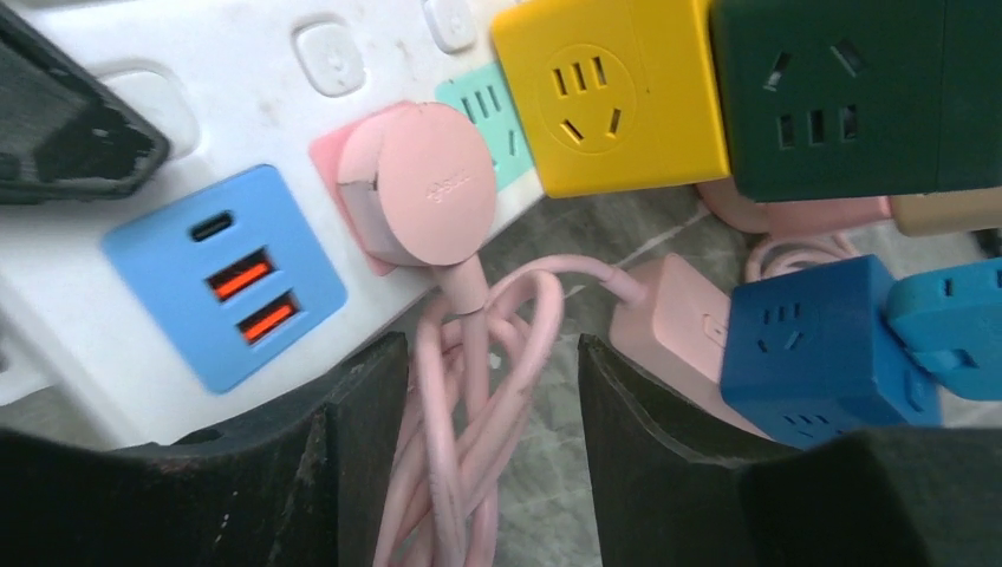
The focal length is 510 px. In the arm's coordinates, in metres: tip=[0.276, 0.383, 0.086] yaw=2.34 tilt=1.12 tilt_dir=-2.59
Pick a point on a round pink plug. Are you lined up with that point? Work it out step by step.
Round pink plug: pixel (416, 183)
Spot straight below the gripper: (490, 345)
Gap right in the picture ≈ -0.031 m
Gap up in the picture ≈ 0.031 m
Picture right, in the arm's axes = (cos(yaw), sin(yaw)) = (cos(2.34), sin(2.34)) = (-0.696, 0.718)
Picture up, in the arm's axes = (-sin(yaw), cos(yaw)) = (-0.718, -0.696)
Move = gap right × picture right + gap up × picture up = -0.031 × (-0.696, 0.718) + 0.031 × (-0.718, -0.696) = (-0.001, -0.044) m
New position = tip + move = (0.276, 0.383) + (-0.001, -0.044) = (0.275, 0.339) m
Distance to move = √((-0.001)² + (-0.044)²) = 0.044 m
Lined up (within 0.02 m)? 0.044 ≥ 0.02, so no
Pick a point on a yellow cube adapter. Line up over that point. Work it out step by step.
Yellow cube adapter: pixel (603, 89)
Spot straight below the gripper: (490, 345)
Gap right in the picture ≈ 0.019 m
Gap up in the picture ≈ 0.067 m
Picture right, in the arm's axes = (cos(yaw), sin(yaw)) = (cos(2.34), sin(2.34)) = (-0.696, 0.718)
Picture up, in the arm's axes = (-sin(yaw), cos(yaw)) = (-0.718, -0.696)
Move = gap right × picture right + gap up × picture up = 0.019 × (-0.696, 0.718) + 0.067 × (-0.718, -0.696) = (-0.061, -0.033) m
New position = tip + move = (0.276, 0.383) + (-0.061, -0.033) = (0.215, 0.350) m
Distance to move = √((-0.061)² + (-0.033)²) = 0.069 m
Lined up before moving (within 0.02 m)? 0.069 ≥ 0.02, so no
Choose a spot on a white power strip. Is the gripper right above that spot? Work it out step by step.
White power strip: pixel (236, 71)
Spot straight below the gripper: (490, 345)
Gap right in the picture ≈ -0.069 m
Gap up in the picture ≈ 0.048 m
Picture right, in the arm's axes = (cos(yaw), sin(yaw)) = (cos(2.34), sin(2.34)) = (-0.696, 0.718)
Picture up, in the arm's axes = (-sin(yaw), cos(yaw)) = (-0.718, -0.696)
Move = gap right × picture right + gap up × picture up = -0.069 × (-0.696, 0.718) + 0.048 × (-0.718, -0.696) = (0.014, -0.083) m
New position = tip + move = (0.276, 0.383) + (0.014, -0.083) = (0.290, 0.300) m
Distance to move = √(0.014² + (-0.083)²) = 0.084 m
Lined up (within 0.02 m)? 0.084 ≥ 0.02, so no
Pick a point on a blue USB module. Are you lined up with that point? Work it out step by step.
Blue USB module: pixel (223, 278)
Spot straight below the gripper: (490, 345)
Gap right in the picture ≈ -0.067 m
Gap up in the picture ≈ 0.007 m
Picture right, in the arm's axes = (cos(yaw), sin(yaw)) = (cos(2.34), sin(2.34)) = (-0.696, 0.718)
Picture up, in the arm's axes = (-sin(yaw), cos(yaw)) = (-0.718, -0.696)
Move = gap right × picture right + gap up × picture up = -0.067 × (-0.696, 0.718) + 0.007 × (-0.718, -0.696) = (0.042, -0.053) m
New position = tip + move = (0.276, 0.383) + (0.042, -0.053) = (0.318, 0.330) m
Distance to move = √(0.042² + (-0.053)²) = 0.068 m
Lined up (within 0.02 m)? 0.068 ≥ 0.02, so no
